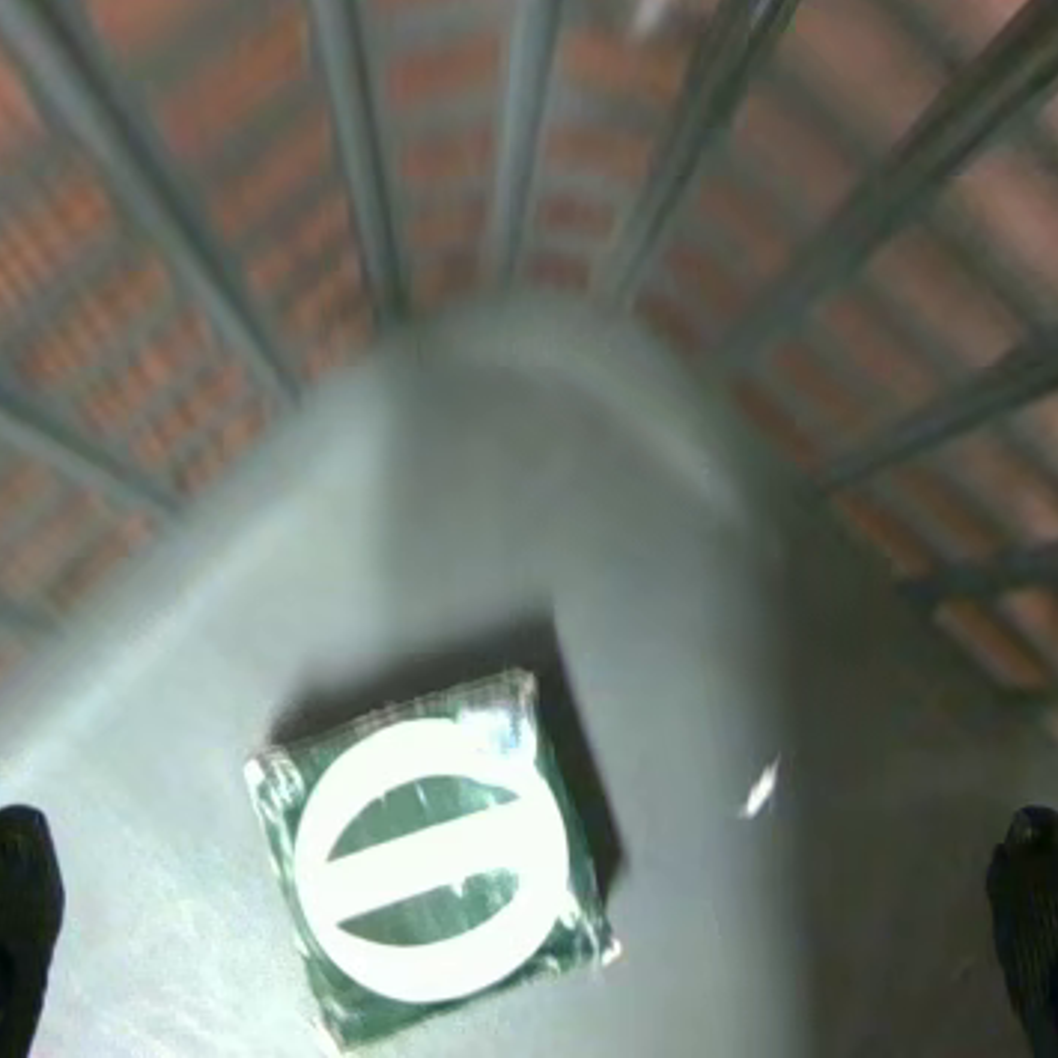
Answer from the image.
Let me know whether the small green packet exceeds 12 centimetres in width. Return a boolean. false
